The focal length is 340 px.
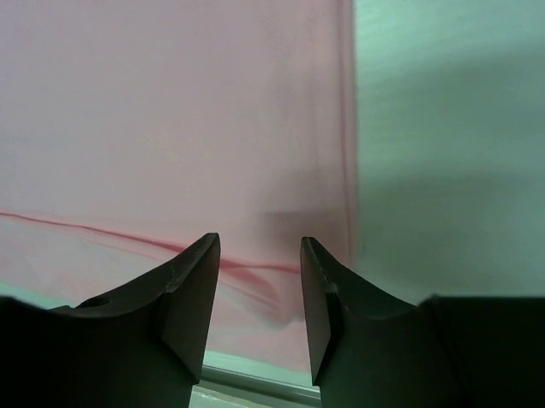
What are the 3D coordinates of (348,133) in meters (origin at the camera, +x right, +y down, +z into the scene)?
(0.034, -0.032, 0.151)

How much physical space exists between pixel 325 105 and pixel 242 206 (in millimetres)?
75

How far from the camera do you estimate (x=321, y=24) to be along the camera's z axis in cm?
13.4

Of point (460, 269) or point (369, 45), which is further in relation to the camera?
point (460, 269)

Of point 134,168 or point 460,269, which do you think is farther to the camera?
point 134,168

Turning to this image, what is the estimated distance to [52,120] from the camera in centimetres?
21.8

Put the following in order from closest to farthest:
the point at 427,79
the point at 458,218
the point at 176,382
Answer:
the point at 176,382 → the point at 427,79 → the point at 458,218

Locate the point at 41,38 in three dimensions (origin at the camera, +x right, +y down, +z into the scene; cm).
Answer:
(-13.1, -9.4, 18.9)

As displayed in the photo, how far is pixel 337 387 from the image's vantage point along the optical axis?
0.076 meters

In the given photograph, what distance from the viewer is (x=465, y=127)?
13.2 cm

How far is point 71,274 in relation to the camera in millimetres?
312

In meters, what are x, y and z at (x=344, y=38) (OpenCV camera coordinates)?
(0.029, -0.066, 0.133)

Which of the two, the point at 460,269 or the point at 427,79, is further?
the point at 460,269

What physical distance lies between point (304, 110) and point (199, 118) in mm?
58

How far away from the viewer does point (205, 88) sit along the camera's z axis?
0.546ft

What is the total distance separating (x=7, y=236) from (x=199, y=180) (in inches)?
10.05

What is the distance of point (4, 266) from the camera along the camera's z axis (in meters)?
0.361

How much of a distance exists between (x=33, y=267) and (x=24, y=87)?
20.2 centimetres

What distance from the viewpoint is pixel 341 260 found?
0.186 m

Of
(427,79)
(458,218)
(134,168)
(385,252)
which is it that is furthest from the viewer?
(134,168)

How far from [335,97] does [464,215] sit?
0.078 meters

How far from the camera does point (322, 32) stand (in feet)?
0.443

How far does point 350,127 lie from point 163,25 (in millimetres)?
100
